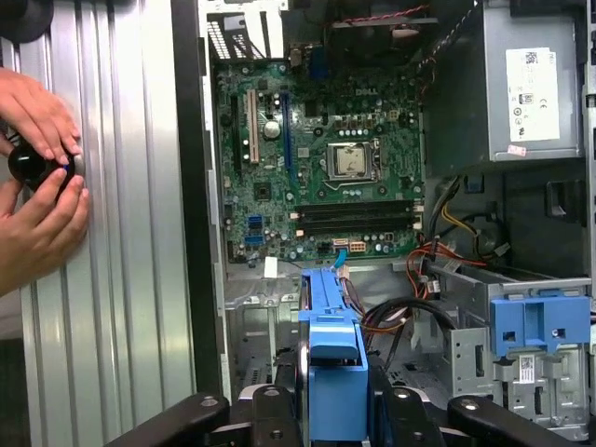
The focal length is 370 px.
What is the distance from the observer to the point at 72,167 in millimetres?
446

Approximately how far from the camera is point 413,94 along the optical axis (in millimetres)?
451

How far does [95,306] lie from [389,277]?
38.2 centimetres

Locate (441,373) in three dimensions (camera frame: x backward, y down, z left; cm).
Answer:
(-43.1, 17.2, -17.0)

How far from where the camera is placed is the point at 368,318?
42.3 centimetres

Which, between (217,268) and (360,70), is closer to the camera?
(217,268)

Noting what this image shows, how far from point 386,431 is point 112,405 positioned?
494 mm

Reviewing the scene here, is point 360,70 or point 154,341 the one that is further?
point 154,341

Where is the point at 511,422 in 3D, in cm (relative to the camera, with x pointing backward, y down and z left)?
(-9.7, 5.2, -5.7)

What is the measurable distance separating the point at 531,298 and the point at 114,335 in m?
0.476

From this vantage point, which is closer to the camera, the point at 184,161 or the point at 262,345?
the point at 184,161

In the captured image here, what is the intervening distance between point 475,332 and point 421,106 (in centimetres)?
28.1

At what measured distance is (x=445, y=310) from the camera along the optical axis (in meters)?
0.400

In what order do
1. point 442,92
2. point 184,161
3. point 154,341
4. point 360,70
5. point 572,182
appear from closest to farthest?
point 184,161, point 572,182, point 442,92, point 360,70, point 154,341

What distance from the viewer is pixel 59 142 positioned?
426mm

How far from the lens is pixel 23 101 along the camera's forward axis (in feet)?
1.343

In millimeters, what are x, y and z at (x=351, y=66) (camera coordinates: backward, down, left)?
(-406, -179, -59)

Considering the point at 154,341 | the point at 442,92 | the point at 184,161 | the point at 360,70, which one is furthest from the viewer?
the point at 154,341

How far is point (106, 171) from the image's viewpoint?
18.31 inches

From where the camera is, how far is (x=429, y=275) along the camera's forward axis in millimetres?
433

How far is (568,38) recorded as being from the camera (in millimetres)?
308

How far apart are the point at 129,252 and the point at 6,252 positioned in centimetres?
12.7

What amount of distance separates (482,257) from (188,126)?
36.8 centimetres
